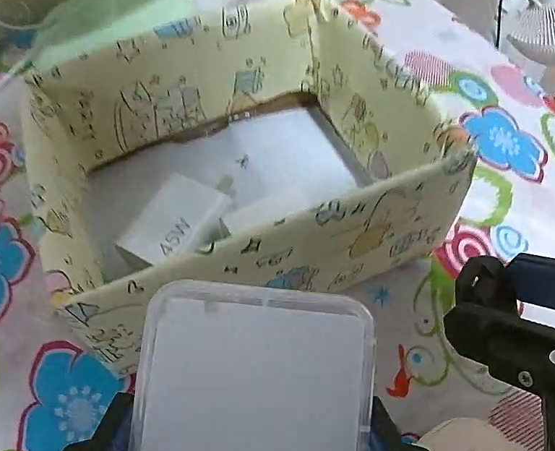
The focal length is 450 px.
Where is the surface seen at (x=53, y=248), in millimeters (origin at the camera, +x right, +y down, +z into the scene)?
(-87, 7, 158)

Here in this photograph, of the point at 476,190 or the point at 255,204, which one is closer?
the point at 255,204

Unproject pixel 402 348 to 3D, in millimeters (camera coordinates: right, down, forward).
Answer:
(73, 69, 242)

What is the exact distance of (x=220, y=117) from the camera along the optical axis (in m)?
0.302

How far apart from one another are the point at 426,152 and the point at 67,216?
17.9 centimetres

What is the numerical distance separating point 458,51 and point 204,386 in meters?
0.440

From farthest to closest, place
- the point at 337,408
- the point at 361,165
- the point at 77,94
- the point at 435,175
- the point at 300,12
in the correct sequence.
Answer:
the point at 361,165 → the point at 300,12 → the point at 77,94 → the point at 435,175 → the point at 337,408

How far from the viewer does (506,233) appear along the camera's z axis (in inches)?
11.36

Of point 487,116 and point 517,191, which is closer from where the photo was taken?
point 517,191

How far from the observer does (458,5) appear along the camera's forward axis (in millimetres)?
824

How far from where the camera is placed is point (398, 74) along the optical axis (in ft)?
0.747

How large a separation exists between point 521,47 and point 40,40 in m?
0.769

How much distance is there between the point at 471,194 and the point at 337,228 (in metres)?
0.177

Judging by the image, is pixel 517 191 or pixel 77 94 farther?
pixel 517 191

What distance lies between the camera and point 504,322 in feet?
0.384

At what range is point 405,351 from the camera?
0.790ft

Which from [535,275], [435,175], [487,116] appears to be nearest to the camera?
[535,275]

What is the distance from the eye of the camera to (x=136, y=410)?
9.4cm

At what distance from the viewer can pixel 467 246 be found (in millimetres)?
283

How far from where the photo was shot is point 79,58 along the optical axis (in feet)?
0.729

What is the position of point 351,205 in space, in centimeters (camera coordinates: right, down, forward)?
(2.9, -0.8, 17.4)

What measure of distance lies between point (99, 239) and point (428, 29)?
0.398 m

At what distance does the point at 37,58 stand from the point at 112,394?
0.340 m
